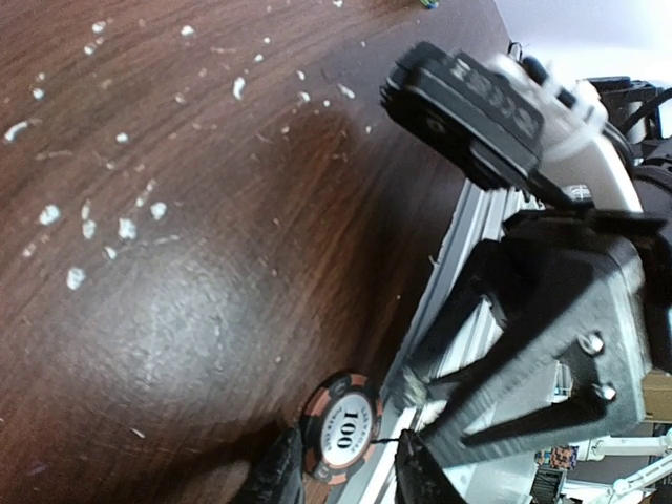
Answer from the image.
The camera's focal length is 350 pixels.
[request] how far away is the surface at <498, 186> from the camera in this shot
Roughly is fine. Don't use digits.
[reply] one hundred six millimetres
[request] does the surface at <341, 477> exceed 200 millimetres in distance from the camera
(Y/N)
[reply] N
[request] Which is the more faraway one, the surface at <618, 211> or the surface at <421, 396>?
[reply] the surface at <421, 396>
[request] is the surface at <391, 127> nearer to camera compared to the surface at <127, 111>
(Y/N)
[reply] N
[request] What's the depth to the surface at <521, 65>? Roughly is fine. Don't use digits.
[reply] eighty-seven millimetres
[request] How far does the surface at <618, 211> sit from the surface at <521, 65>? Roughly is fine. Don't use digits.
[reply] fifty-nine millimetres
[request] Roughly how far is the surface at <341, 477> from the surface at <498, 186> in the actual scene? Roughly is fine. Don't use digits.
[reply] one hundred eleven millimetres
